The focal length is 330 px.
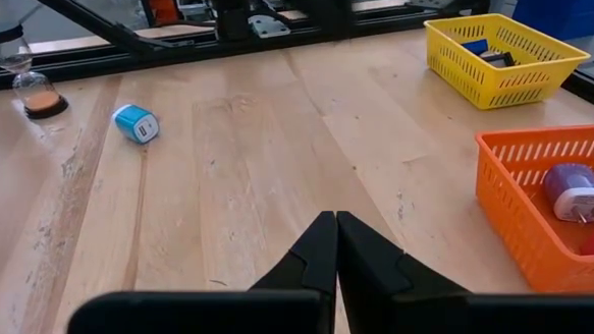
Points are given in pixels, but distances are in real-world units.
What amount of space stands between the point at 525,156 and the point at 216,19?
437mm

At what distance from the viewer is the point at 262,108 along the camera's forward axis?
396 mm

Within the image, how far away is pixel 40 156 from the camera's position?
1.130ft

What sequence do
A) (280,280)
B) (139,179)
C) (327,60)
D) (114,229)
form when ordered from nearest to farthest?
(280,280) → (114,229) → (139,179) → (327,60)

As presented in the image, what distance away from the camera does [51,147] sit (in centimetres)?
35.6

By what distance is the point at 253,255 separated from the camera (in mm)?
243

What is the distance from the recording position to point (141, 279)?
0.232 m

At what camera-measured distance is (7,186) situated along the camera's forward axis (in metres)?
0.311

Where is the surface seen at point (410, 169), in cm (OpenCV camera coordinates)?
(10.4, 0.2, 30.3)

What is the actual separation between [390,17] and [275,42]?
208 millimetres

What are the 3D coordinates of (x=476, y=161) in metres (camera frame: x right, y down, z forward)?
(0.169, -0.005, 0.308)

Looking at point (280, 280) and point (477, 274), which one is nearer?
point (280, 280)

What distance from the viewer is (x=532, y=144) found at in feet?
0.816

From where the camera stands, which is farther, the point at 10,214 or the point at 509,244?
the point at 10,214

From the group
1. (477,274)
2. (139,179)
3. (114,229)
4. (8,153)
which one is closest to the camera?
(477,274)

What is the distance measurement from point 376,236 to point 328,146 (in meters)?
0.255

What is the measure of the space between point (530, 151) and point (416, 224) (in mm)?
105

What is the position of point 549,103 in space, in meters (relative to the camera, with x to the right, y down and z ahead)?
(0.292, -0.074, 0.375)

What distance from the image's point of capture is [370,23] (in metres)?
0.547

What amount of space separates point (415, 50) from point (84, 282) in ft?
1.637

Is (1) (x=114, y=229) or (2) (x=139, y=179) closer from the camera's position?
(1) (x=114, y=229)

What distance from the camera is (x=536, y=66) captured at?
0.329 metres

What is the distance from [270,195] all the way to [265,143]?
7.5 centimetres
